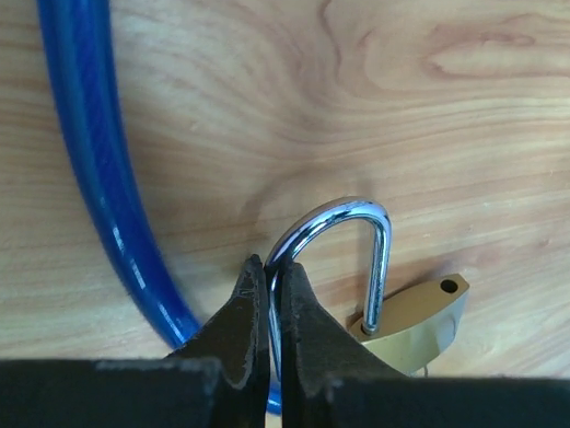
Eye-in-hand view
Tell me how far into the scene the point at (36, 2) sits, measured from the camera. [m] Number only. 0.081
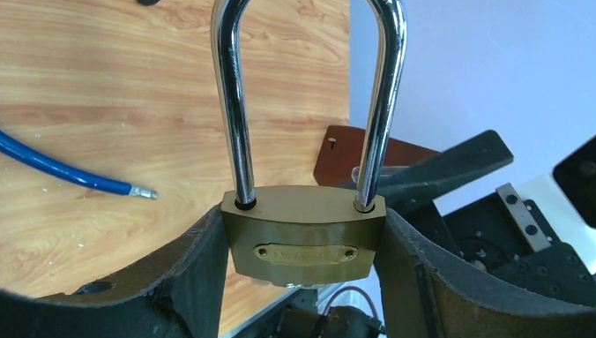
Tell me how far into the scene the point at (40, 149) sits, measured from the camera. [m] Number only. 0.283
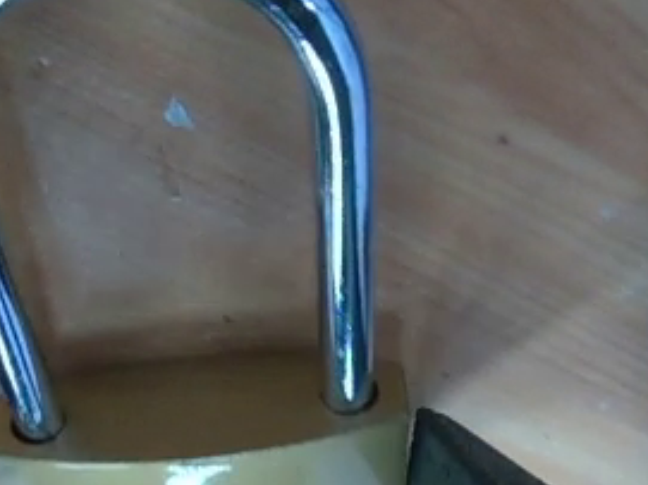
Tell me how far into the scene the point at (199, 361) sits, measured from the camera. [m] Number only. 0.139
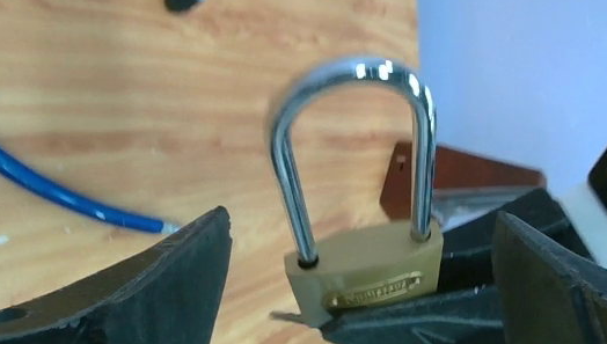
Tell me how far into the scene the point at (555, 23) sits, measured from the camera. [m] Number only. 0.683
